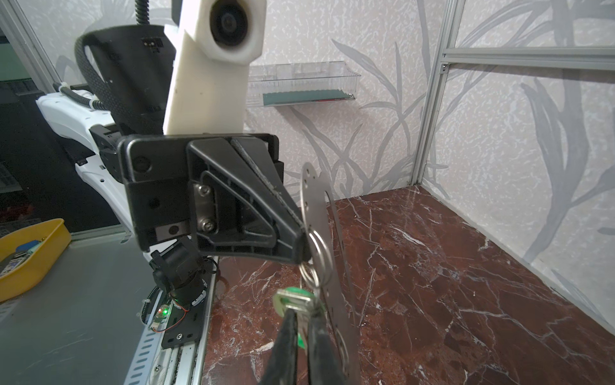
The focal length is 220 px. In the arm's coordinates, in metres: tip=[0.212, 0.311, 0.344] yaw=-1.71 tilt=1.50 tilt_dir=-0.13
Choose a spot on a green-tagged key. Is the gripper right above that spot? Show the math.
Green-tagged key: pixel (292, 300)
Going straight down, the gripper lands at: (297, 318)
Gap right in the picture ≈ -0.001 m
Gap up in the picture ≈ 0.002 m
Picture right, in the arm's axes = (cos(yaw), sin(yaw)) = (cos(-1.71), sin(-1.71)) = (-0.139, -0.990)
Picture up, in the arm's axes = (-sin(yaw), cos(yaw)) = (0.990, -0.139)
Move = gap right × picture right + gap up × picture up = -0.001 × (-0.139, -0.990) + 0.002 × (0.990, -0.139) = (0.002, 0.001) m
Goal = tip + move = (0.212, 0.311) + (0.002, 0.001) = (0.214, 0.312) m
Length of the move = √(0.002² + 0.001²) = 0.002 m
Lined up (within 0.02 m)? 0.002 < 0.02, so yes
